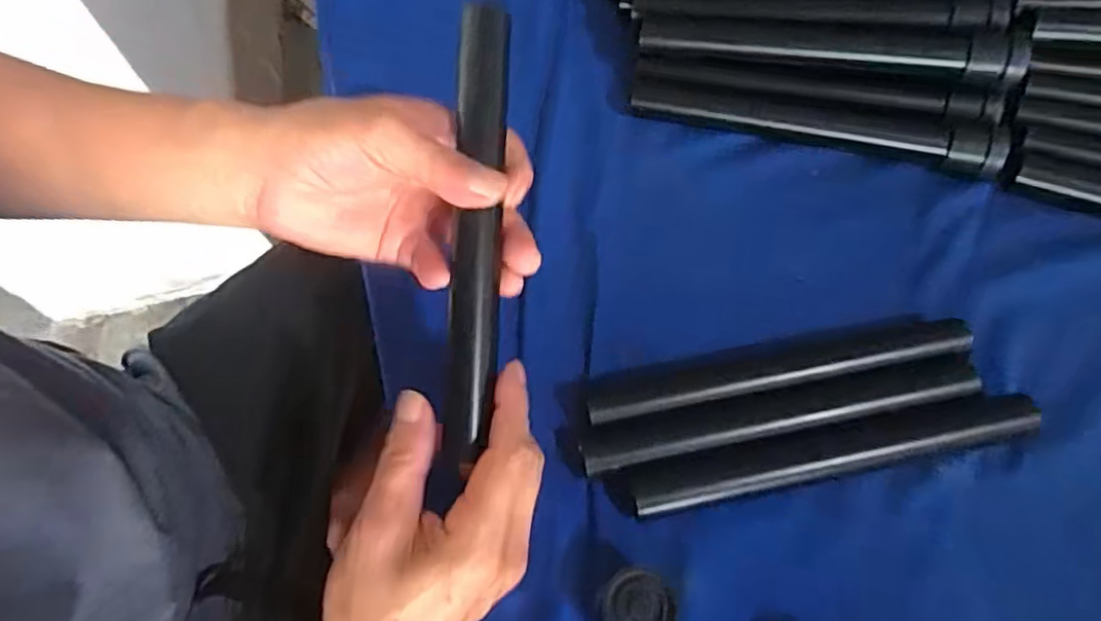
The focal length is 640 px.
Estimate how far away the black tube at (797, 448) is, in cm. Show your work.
Edge pixels: (612, 498), (1039, 409)
Actual size ≈ 23.3 cm
Size in the image = √((1039 − 612)² + (498 − 409)²) = 436 px
Distance = focal length × actual size / size in the image = 640 × 23.3 / 436 = 34.2 cm
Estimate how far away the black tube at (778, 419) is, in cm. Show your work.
Edge pixels: (580, 453), (971, 370)
Actual size ≈ 21.9 cm
Size in the image = √((971 − 580)² + (453 − 370)²) = 400 px
Distance = focal length × actual size / size in the image = 640 × 21.9 / 400 = 35.0 cm
